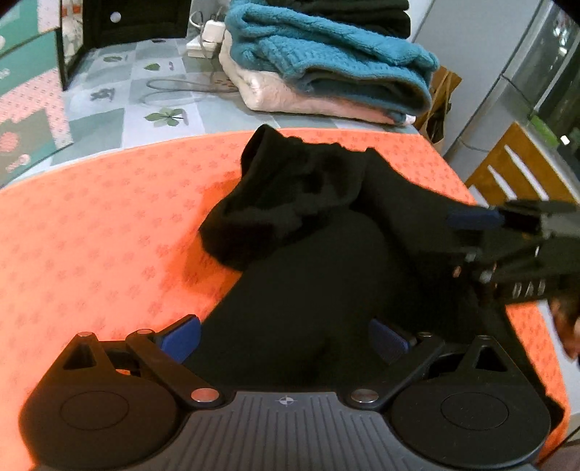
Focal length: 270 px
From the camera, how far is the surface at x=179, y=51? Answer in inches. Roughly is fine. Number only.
17
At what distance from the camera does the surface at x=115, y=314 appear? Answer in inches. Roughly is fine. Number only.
6
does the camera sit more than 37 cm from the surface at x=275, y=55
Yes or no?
No
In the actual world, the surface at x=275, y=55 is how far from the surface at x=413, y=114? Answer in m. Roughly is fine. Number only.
0.26
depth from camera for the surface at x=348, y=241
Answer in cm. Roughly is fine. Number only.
22
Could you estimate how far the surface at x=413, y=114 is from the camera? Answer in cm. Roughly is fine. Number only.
38
